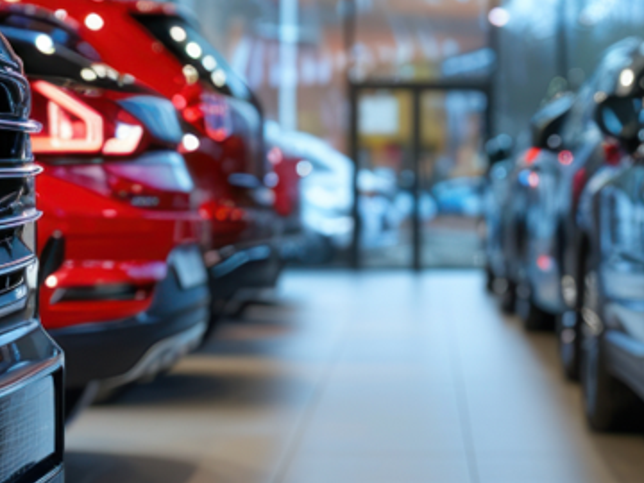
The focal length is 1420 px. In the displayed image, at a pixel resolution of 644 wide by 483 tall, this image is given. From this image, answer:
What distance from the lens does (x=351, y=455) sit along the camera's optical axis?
5827 mm

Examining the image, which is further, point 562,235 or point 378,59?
point 378,59

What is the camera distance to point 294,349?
9.58 m

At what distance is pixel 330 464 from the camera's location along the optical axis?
5648mm

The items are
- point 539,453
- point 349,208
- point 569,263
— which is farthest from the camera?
point 349,208

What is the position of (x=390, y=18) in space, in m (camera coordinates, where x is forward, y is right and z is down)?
(19.74, 0.97, -3.11)

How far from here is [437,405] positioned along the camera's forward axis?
23.3 feet

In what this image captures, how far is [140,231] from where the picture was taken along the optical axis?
4.81 meters

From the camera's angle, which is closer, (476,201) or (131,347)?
(131,347)

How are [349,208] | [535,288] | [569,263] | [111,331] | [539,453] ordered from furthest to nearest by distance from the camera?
1. [349,208]
2. [535,288]
3. [569,263]
4. [539,453]
5. [111,331]

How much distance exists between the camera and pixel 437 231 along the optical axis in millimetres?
19703

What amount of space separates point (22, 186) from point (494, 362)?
6.75m

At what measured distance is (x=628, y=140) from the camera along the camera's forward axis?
4744 millimetres

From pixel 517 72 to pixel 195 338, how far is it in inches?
593

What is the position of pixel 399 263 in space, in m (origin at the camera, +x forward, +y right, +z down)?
(19.71, 1.09, 0.31)

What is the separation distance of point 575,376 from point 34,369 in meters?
5.84

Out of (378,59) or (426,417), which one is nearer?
(426,417)

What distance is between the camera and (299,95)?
64.9 ft

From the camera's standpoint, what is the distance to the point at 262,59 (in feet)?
65.0

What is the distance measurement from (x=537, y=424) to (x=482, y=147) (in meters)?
13.6

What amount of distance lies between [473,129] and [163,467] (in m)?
14.8

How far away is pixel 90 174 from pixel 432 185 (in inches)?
597

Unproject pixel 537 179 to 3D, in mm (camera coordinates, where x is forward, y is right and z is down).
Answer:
(9167, 1408, -403)
